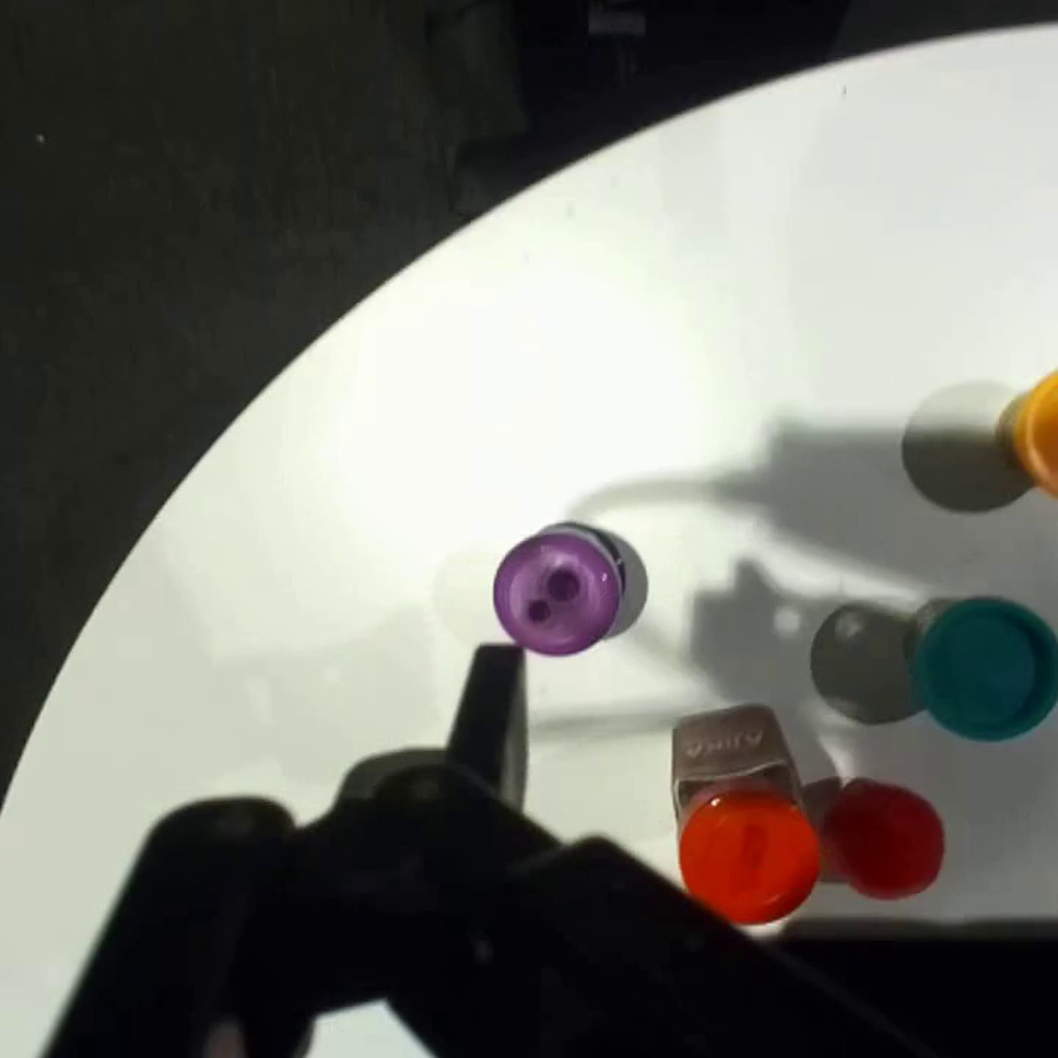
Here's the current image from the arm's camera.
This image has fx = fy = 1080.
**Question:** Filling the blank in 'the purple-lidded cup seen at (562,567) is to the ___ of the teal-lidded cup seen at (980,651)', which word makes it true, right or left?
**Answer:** left

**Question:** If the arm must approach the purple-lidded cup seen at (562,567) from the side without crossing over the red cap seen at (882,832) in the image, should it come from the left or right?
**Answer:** left

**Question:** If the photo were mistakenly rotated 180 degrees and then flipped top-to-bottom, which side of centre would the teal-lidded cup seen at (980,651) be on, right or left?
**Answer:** left

